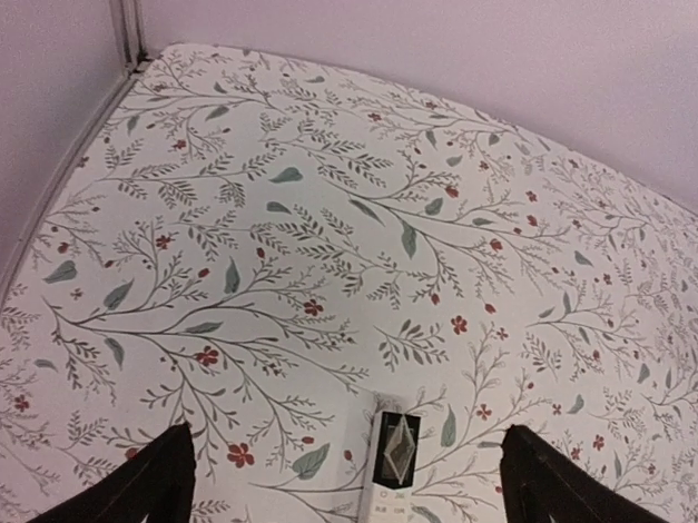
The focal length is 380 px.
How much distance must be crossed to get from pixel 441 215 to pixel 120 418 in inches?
13.28

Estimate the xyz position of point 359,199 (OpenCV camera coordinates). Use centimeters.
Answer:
(1.0, -5.9, 35.9)

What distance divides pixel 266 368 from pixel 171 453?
190 mm

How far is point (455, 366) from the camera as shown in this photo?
301 mm

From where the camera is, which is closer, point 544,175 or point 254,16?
point 254,16

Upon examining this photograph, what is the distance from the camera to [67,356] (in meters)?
0.23

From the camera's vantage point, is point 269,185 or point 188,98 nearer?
point 269,185

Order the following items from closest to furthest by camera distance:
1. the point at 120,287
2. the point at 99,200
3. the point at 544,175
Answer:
the point at 120,287, the point at 99,200, the point at 544,175

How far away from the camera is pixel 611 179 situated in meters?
0.50

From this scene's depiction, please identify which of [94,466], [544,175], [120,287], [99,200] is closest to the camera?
[94,466]

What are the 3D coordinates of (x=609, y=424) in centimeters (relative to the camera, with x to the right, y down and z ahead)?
(26.7, 16.8, 30.2)

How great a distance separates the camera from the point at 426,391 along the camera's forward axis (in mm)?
286

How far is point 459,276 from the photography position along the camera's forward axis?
343 mm

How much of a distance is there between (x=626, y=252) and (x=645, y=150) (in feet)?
0.73

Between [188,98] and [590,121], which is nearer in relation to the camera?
[188,98]

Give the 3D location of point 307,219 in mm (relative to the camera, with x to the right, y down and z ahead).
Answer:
(-37, -37, 336)

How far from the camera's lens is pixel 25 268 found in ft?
0.82

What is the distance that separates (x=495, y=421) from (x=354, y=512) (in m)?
0.14

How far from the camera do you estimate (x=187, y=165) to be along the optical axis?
0.34 metres

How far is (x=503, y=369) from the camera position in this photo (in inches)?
12.11

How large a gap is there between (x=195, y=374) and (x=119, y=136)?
0.862 ft

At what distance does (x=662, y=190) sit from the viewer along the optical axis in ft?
1.79

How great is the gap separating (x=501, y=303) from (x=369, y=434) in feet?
0.58
